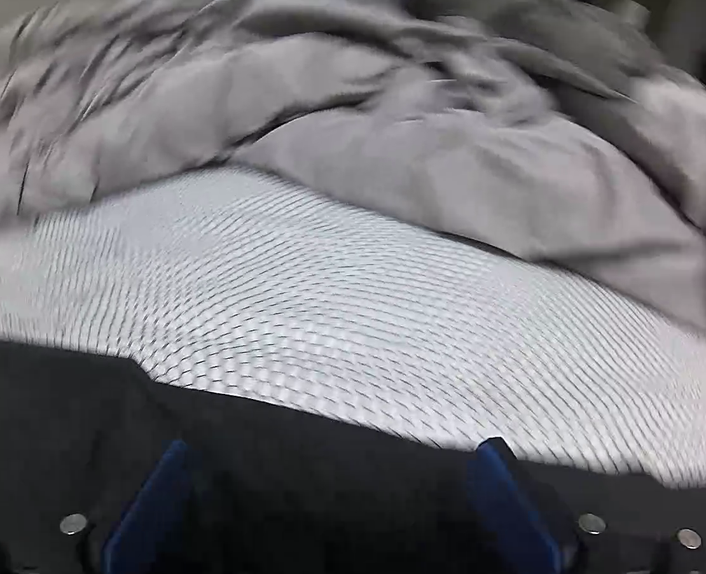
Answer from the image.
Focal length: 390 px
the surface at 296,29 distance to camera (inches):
14
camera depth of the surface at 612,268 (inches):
10
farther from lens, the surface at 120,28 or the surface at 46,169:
surface at 120,28
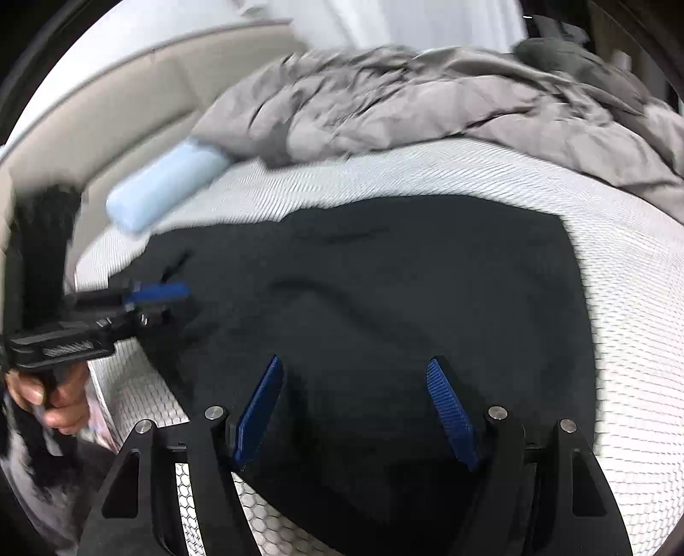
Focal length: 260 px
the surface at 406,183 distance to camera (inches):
13
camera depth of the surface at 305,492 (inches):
4
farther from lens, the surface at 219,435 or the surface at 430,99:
surface at 430,99
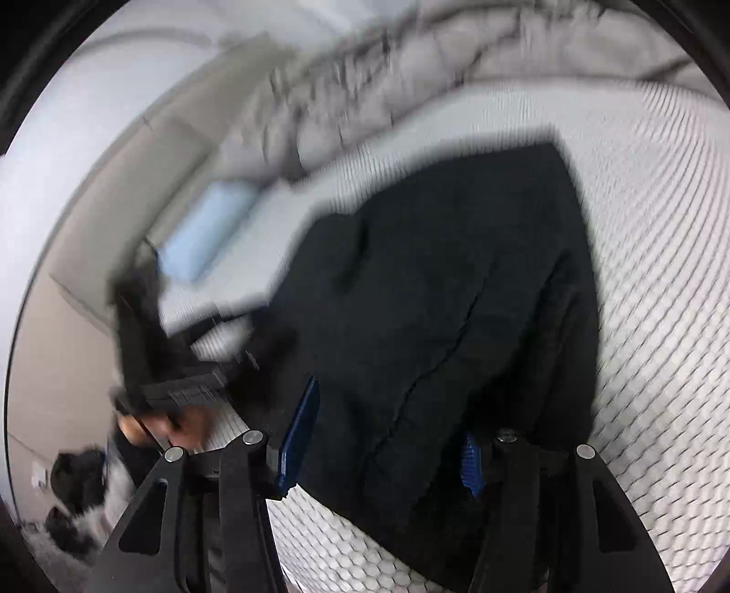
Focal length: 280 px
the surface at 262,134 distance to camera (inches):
26
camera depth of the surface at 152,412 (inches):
7
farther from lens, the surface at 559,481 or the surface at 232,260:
surface at 232,260
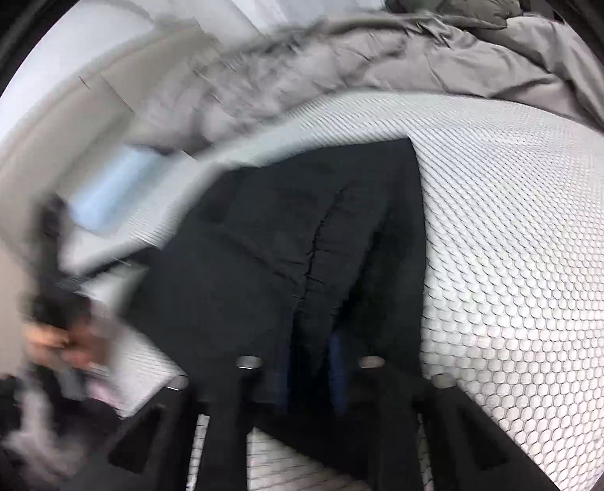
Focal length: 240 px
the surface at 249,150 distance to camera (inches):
18
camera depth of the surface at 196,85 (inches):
24
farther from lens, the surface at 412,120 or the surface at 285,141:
surface at 285,141
